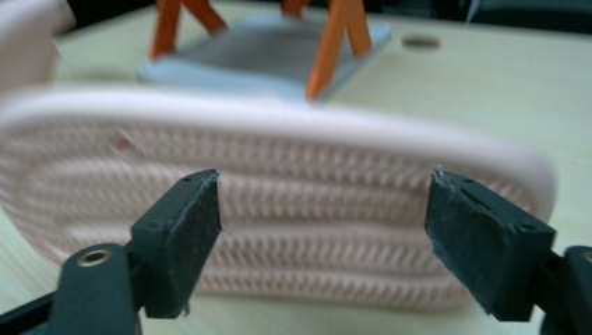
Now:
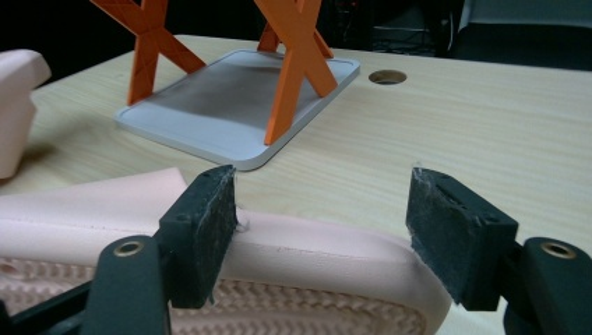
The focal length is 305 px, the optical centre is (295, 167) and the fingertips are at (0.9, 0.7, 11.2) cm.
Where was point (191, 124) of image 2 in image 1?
[223, 80]
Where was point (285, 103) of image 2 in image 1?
[328, 57]
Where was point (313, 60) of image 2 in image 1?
[356, 14]
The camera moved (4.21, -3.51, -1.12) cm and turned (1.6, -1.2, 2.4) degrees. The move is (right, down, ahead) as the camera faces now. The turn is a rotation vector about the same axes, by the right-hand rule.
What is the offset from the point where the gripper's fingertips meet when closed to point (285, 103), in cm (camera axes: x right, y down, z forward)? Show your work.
In image 1: (328, 57)
Lens distortion: small
Corrected for the turn = (328, 57) rotated by (-1.6, 1.2, -2.4) degrees = (330, 65)
Shift in x = 330 - 285 = 45 px
Pixels from centre = 330 - 295 = 35 px
Depth = (focal length * move right - pixels from centre * move ahead) / shift = (305 * 4.21 - 35 * (-1.12)) / 45 = (1284.05 - (-39.2)) / 45 = 1323.25 / 45 = 29.4 cm
Right of the camera = (x - centre x) * depth / focal length = (285 - 295) * 29.4 / 305 = -1.0 cm
Down from the camera = (y - centre y) * depth / focal length = (103 - 167) * 29.4 / 305 = -6.2 cm
Offset = (right, down, depth) - fingertips = (-1.0, -6.2, 29.4) - (0.9, 0.7, 11.2) = (-1.9, -6.9, 18.2) cm
Between the fingers? no
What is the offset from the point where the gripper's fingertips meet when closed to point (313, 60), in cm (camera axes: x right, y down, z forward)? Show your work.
In image 1: (356, 14)
Lens distortion: small
Corrected for the turn = (356, 14) rotated by (-1.6, 1.2, -2.4) degrees = (356, 21)
Shift in x = 356 - 313 = 43 px
Pixels from centre = 356 - 295 = 61 px
Depth = (focal length * move right - pixels from centre * move ahead) / shift = (305 * 4.21 - 61 * (-1.12)) / 43 = (1284.05 - (-68.32)) / 43 = 1352.37 / 43 = 31.5 cm
Right of the camera = (x - centre x) * depth / focal length = (313 - 295) * 31.5 / 305 = 1.9 cm
Down from the camera = (y - centre y) * depth / focal length = (60 - 167) * 31.5 / 305 = -11.1 cm
Offset = (right, down, depth) - fingertips = (1.9, -11.1, 31.5) - (0.9, 0.7, 11.2) = (1.0, -11.8, 20.3) cm
Between the fingers? no
